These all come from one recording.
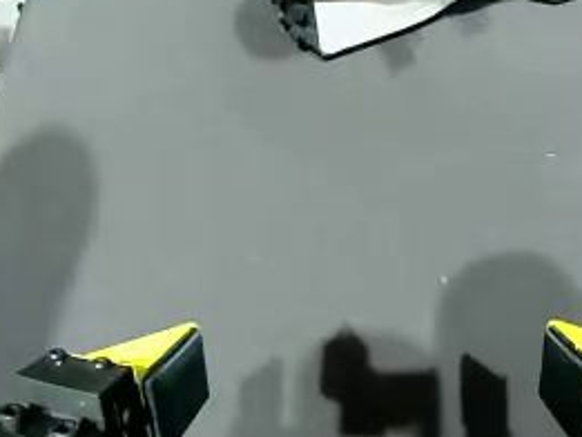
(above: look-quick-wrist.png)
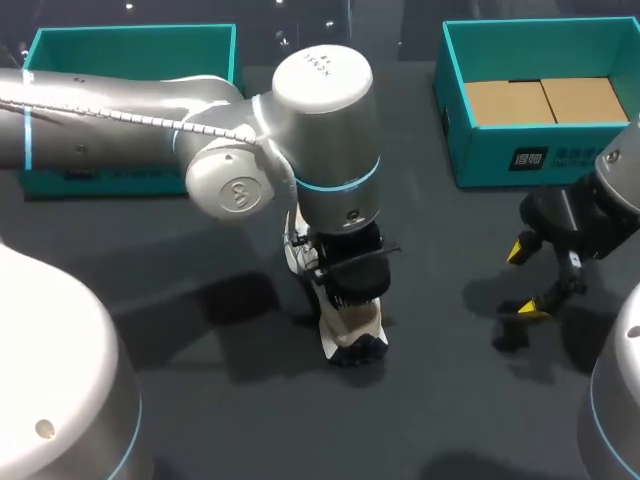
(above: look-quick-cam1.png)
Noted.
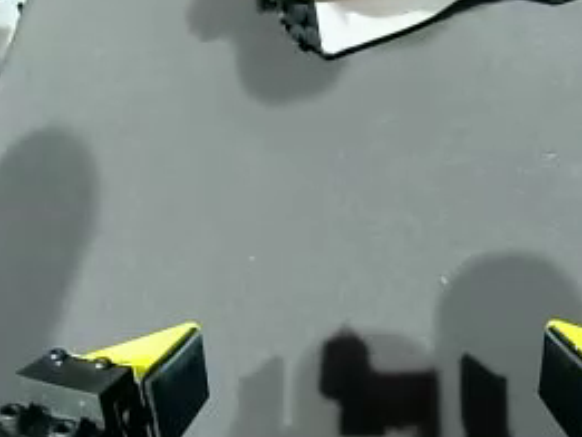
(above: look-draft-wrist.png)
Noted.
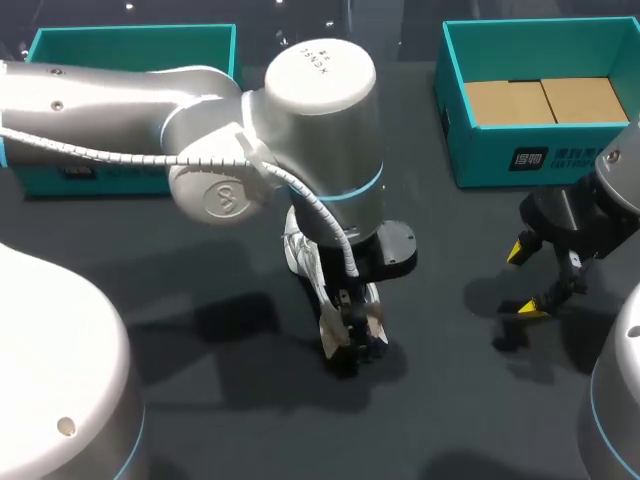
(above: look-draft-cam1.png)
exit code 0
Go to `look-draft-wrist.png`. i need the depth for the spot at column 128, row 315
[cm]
25.9 cm
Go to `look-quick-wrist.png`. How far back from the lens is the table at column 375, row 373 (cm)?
21.6 cm
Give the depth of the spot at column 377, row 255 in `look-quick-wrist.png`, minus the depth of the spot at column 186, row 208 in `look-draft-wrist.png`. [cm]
-3.6 cm
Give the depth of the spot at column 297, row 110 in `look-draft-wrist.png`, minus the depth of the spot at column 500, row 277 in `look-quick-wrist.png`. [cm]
5.5 cm
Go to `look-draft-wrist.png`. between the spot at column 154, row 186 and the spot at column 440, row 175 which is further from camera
The spot at column 154, row 186
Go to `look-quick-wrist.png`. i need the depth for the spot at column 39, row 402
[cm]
7.5 cm
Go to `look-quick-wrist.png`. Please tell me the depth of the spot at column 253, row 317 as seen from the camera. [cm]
24.0 cm
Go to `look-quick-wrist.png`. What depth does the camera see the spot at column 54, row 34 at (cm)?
35.1 cm
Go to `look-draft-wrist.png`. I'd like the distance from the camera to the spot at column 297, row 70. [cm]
27.5 cm
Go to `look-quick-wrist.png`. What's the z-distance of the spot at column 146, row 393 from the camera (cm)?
9.0 cm
